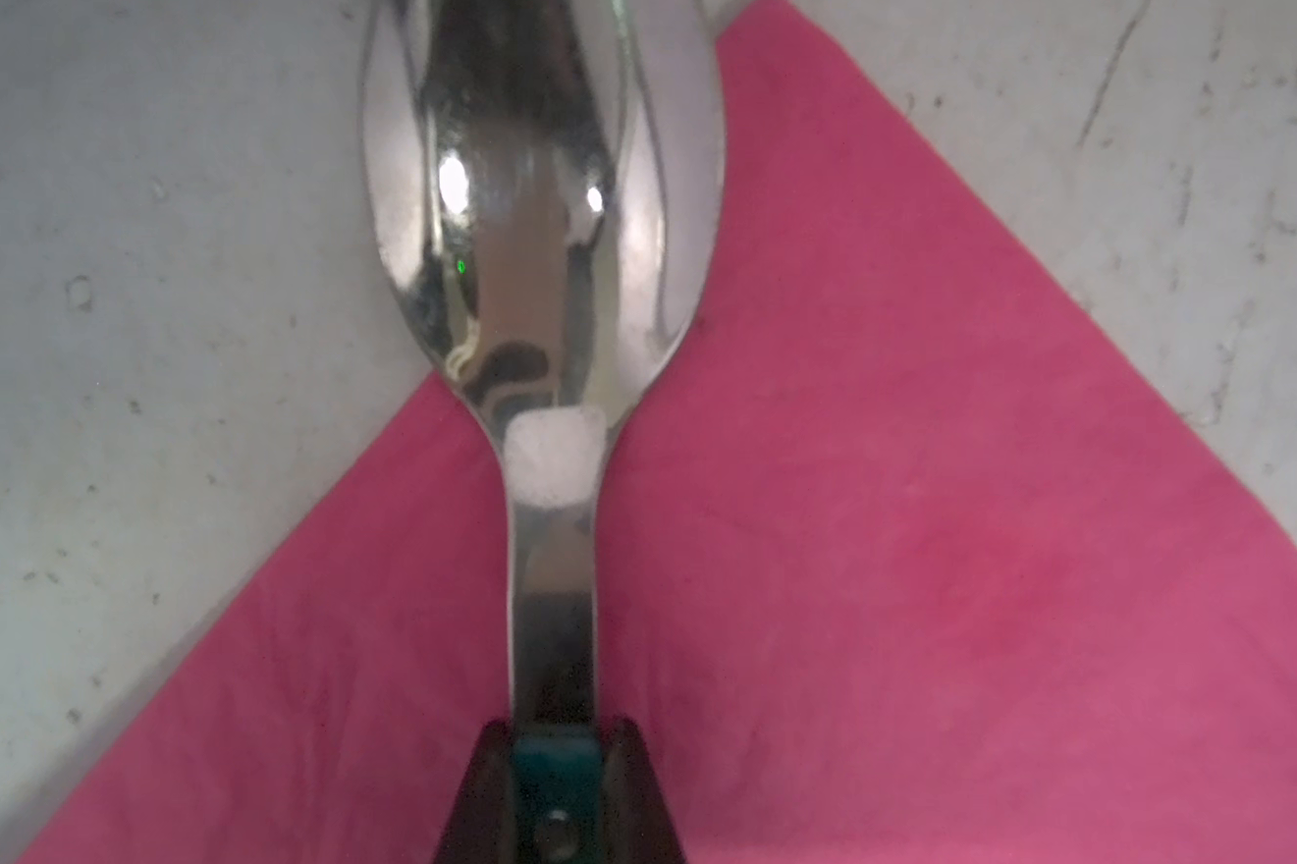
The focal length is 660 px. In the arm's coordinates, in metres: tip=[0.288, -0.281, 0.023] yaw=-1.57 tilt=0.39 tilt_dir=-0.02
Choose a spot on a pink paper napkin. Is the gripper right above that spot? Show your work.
Pink paper napkin: pixel (1035, 734)
Spot straight below the gripper: (557, 768)
Gap right in the image ≈ 0.071 m
Gap up in the image ≈ 0.003 m
Image right, in the arm's axes = (cos(yaw), sin(yaw)) = (cos(-1.57), sin(-1.57)) = (0.001, -1.000)
Image up, in the arm's axes = (-sin(yaw), cos(yaw)) = (1.000, 0.001)
Move = gap right × image right + gap up × image up = 0.071 × (0.001, -1.000) + 0.003 × (1.000, 0.001) = (0.003, -0.071) m
Goal = tip + move = (0.288, -0.281) + (0.003, -0.071) = (0.291, -0.352) m
Distance to move = √(0.003² + (-0.071)²) = 0.071 m
Lined up (within 0.02 m)? 0.071 ≥ 0.02, so no
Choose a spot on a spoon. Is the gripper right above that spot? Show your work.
Spoon: pixel (544, 101)
Spot straight below the gripper: (557, 768)
Gap right in the image ≈ -0.001 m
Gap up in the image ≈ 0.082 m
Image right, in the arm's axes = (cos(yaw), sin(yaw)) = (cos(-1.57), sin(-1.57)) = (0.001, -1.000)
Image up, in the arm's axes = (-sin(yaw), cos(yaw)) = (1.000, 0.001)
Move = gap right × image right + gap up × image up = -0.001 × (0.001, -1.000) + 0.082 × (1.000, 0.001) = (0.082, 0.001) m
Goal = tip + move = (0.288, -0.281) + (0.082, 0.001) = (0.370, -0.280) m
Distance to move = √(0.082² + 0.001²) = 0.082 m
Lined up (within 0.02 m)? 0.082 ≥ 0.02, so no
